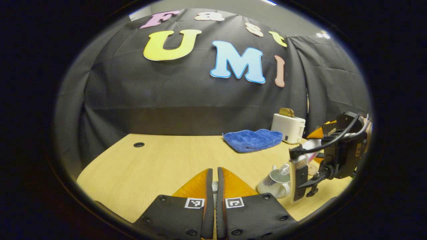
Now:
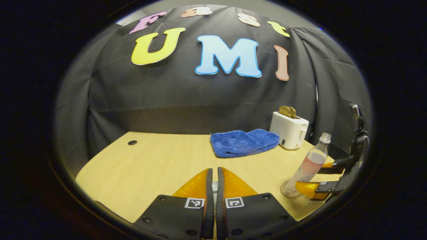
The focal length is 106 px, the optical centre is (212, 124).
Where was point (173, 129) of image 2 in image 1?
[183, 130]
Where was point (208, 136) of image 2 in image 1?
[220, 136]
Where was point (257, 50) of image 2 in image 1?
[261, 59]
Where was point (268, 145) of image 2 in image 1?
[275, 141]
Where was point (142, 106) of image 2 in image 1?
[151, 104]
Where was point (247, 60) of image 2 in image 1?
[254, 68]
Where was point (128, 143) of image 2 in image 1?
[133, 145]
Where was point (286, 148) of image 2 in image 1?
[289, 142]
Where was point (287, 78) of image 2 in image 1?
[283, 85]
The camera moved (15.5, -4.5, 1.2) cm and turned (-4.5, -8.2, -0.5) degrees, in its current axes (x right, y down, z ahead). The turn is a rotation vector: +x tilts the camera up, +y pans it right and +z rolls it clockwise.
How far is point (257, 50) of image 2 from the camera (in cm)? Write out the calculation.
In image 1: (261, 59)
Lens distortion: too large to triangulate
Depth ≈ 47.4 cm
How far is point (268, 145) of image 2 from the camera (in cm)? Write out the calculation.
In image 1: (275, 141)
Lens distortion: too large to triangulate
Depth ≈ 46.7 cm
